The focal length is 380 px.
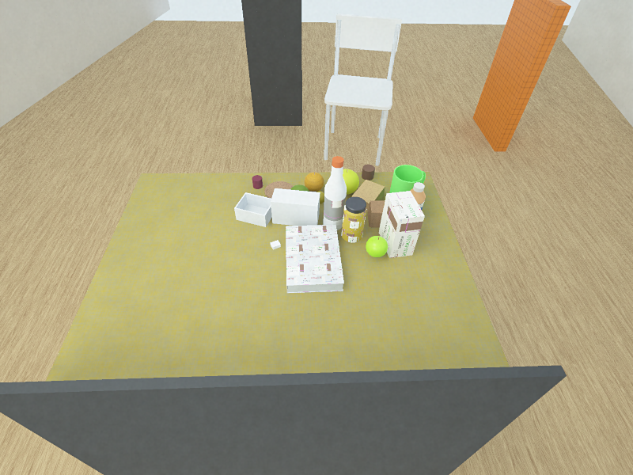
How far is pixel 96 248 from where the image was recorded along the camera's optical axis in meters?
2.12

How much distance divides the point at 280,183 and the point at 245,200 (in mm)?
153

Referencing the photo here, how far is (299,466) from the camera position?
3.478 feet

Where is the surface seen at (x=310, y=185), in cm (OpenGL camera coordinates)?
(-1.9, 16.5, -119.9)

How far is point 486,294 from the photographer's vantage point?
6.444ft

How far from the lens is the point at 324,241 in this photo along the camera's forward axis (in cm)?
103.7

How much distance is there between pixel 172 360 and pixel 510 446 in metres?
1.37

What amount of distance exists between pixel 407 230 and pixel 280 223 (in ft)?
1.23

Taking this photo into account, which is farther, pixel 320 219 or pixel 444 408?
pixel 320 219

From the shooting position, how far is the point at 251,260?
40.51 inches

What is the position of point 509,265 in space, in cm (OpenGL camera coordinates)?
(108.5, -15.7, -210.7)

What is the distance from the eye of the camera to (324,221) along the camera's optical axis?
1.11m

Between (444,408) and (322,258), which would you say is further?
(322,258)

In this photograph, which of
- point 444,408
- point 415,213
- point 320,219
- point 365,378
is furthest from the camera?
point 320,219

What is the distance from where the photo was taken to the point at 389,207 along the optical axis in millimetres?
993

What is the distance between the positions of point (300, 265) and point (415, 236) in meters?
0.31

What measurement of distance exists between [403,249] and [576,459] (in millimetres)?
1189

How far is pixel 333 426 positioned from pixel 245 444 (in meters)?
0.23

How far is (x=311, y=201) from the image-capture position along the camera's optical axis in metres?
1.07

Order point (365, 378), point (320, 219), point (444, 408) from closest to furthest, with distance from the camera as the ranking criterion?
1. point (365, 378)
2. point (444, 408)
3. point (320, 219)

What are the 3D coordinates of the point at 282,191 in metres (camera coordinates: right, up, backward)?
(-0.098, 0.133, -1.099)

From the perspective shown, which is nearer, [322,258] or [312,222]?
[322,258]

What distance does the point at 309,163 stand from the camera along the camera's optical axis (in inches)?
107.63
